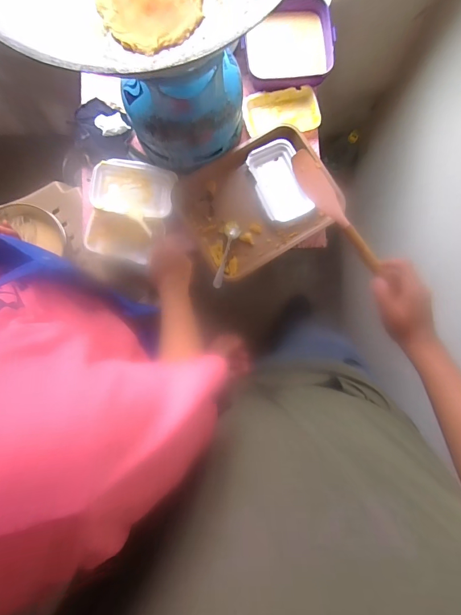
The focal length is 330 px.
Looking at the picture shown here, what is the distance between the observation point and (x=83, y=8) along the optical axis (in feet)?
1.699

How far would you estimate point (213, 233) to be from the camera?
84.0cm

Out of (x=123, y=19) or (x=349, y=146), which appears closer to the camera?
(x=123, y=19)

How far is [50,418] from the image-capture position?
0.500 ft

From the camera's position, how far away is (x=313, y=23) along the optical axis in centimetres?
95.5

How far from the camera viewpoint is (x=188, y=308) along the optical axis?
0.576 metres

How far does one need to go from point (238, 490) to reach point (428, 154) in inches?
42.29

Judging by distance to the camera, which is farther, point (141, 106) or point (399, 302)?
point (141, 106)

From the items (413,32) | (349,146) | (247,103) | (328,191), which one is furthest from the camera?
(349,146)

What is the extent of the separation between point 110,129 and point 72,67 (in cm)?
56.3

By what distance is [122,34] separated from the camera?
506 mm

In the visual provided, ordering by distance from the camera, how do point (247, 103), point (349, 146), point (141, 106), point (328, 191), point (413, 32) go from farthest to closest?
point (349, 146)
point (413, 32)
point (247, 103)
point (141, 106)
point (328, 191)

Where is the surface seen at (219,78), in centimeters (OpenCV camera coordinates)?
(-2.1, -46.1, 67.5)

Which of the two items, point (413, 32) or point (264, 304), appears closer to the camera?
point (413, 32)

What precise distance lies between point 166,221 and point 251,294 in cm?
75.7

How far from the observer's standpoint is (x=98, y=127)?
897 mm

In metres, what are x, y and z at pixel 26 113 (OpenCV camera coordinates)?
(-1.057, -1.004, 1.731)

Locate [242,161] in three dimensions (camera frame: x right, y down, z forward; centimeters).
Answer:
(3.0, -37.4, 85.6)

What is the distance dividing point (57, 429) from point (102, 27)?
620 mm

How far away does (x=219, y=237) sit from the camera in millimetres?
838

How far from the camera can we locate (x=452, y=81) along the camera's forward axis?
88.4 cm

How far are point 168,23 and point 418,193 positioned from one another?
0.827 meters

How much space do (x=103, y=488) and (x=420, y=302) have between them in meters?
0.472
